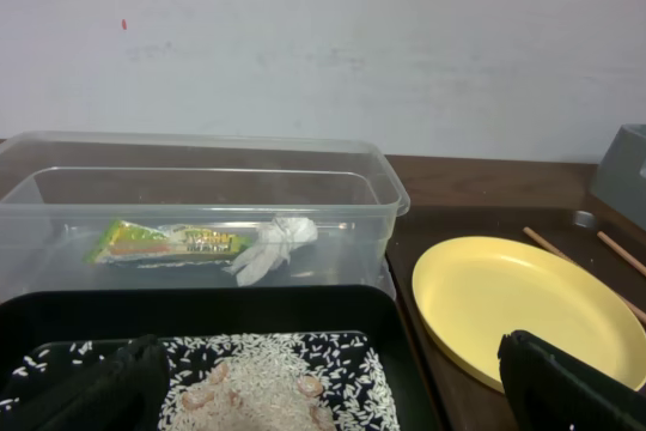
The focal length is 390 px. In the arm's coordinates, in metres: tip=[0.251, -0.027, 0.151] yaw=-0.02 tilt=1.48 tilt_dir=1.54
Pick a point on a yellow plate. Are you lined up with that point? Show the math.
Yellow plate: pixel (498, 287)
Going straight down, the gripper lands: below the picture
Error right in the picture ≈ 0.171 m
Error up in the picture ≈ 0.208 m
Picture right, in the arm's axes = (cos(yaw), sin(yaw)) = (cos(-0.02), sin(-0.02)) = (1.000, -0.020)
Picture up, in the arm's axes = (-sin(yaw), cos(yaw)) = (0.020, 1.000)
Move = error right · picture right + error up · picture up = 0.171 · (1.000, -0.020) + 0.208 · (0.020, 1.000) = (0.175, 0.205) m
New position = tip + move = (0.251, -0.027) + (0.175, 0.205) = (0.426, 0.178) m
Length of the move = √(0.175² + 0.205²) = 0.270 m
Lined up (within 0.02 m)? 0.270 ≥ 0.02, so no
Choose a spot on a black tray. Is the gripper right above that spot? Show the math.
Black tray: pixel (46, 317)
Going straight down, the gripper lands: below the picture
Error right in the picture ≈ -0.180 m
Error up in the picture ≈ 0.122 m
Picture right, in the arm's axes = (cos(yaw), sin(yaw)) = (cos(-0.02), sin(-0.02)) = (1.000, -0.020)
Picture up, in the arm's axes = (-sin(yaw), cos(yaw)) = (0.020, 1.000)
Move = error right · picture right + error up · picture up = -0.180 · (1.000, -0.020) + 0.122 · (0.020, 1.000) = (-0.178, 0.126) m
New position = tip + move = (0.251, -0.027) + (-0.178, 0.126) = (0.073, 0.099) m
Length of the move = √((-0.178)² + 0.126²) = 0.218 m
Lined up (within 0.02 m)? 0.218 ≥ 0.02, so no
